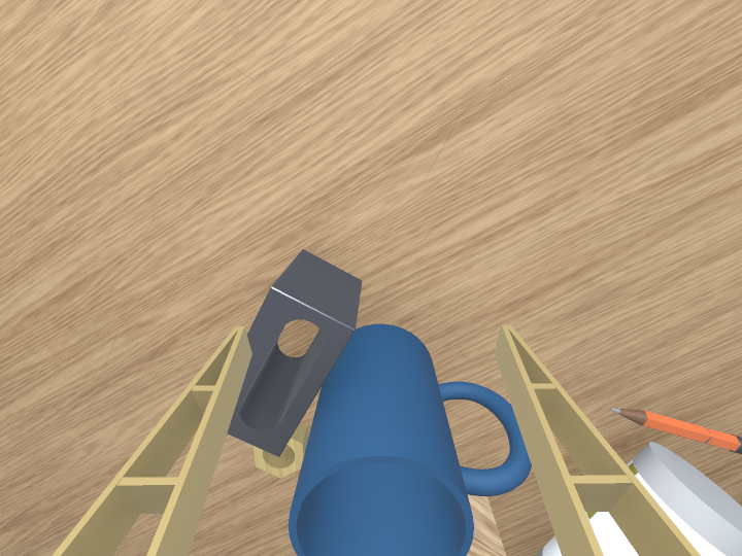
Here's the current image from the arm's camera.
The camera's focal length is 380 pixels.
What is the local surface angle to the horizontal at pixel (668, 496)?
~69 deg
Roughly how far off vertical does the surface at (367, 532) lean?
~0 deg
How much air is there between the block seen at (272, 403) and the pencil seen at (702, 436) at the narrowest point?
~7.1 in
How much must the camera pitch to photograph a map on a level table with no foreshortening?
~17 deg
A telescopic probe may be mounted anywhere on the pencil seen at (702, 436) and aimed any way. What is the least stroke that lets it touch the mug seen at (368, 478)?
~3.6 in
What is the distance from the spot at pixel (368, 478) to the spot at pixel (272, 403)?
~2.6 in
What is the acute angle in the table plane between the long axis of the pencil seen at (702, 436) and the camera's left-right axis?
~17 deg
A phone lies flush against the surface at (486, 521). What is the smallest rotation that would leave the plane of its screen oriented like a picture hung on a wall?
~0 deg
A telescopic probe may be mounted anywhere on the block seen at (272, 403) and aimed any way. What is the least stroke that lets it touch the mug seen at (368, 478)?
~0.2 in
